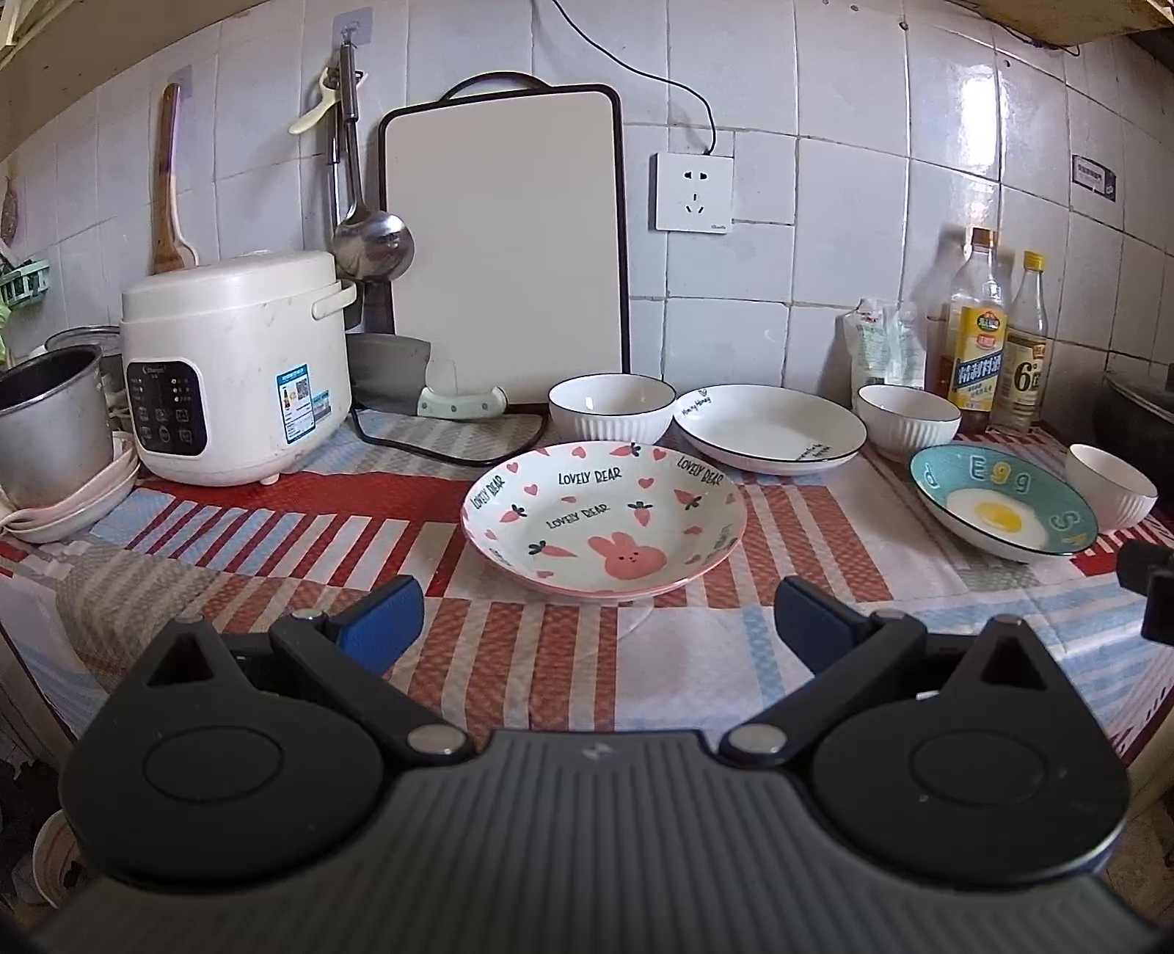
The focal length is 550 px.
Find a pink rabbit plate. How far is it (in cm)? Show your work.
Position in the image: (605, 521)
Edge pixels: (461, 521), (745, 521)
Size in pixels = 745 - 461 = 284 px
Physical size ~ 19.4 cm
Distance = focal length * physical size / size in pixels = 550 * 19.4 / 284 = 37.6 cm
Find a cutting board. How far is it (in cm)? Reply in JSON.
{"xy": [507, 187], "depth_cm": 54.0}
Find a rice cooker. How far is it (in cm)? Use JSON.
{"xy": [234, 352], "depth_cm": 39.1}
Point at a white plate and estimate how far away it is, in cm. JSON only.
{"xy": [760, 428], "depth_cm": 57.0}
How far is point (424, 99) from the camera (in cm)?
51.7
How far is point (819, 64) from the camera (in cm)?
47.6
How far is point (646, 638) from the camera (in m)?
0.306
